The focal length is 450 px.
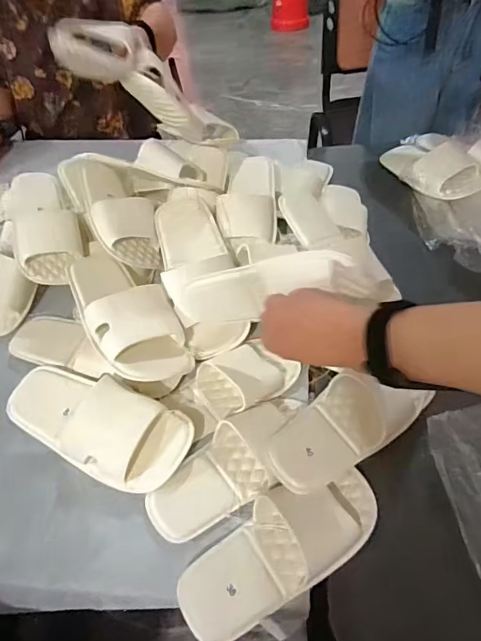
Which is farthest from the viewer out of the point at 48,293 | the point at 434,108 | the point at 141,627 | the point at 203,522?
the point at 434,108

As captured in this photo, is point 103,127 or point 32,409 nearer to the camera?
point 32,409

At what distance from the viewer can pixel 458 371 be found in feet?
1.087

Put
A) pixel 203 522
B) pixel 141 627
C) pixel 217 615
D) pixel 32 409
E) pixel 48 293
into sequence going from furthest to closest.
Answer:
pixel 141 627 → pixel 48 293 → pixel 32 409 → pixel 203 522 → pixel 217 615

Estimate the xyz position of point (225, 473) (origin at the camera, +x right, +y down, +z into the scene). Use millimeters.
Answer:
(-18, 183, 538)

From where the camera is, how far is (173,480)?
0.530 m

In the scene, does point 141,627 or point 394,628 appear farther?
point 141,627

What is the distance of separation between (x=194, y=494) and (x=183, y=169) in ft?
1.621

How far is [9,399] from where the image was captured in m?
0.636

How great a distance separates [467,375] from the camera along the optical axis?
0.326 m

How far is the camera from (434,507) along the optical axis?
1.742 feet

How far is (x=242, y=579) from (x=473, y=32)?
121.9cm

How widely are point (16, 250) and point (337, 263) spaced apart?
520 millimetres

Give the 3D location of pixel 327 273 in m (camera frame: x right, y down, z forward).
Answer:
(0.095, -0.051, 0.487)

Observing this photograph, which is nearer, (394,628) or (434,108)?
(394,628)

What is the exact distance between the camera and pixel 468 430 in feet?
1.767

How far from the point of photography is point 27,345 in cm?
68.1

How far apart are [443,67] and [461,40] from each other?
0.064 m

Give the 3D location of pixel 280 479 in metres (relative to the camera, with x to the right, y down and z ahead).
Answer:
(0.044, 0.173, 0.488)

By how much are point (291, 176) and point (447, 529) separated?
67.2 centimetres

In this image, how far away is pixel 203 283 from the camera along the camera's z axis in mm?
579

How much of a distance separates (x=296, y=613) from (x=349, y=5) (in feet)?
6.128

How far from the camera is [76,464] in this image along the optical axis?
1.811 ft
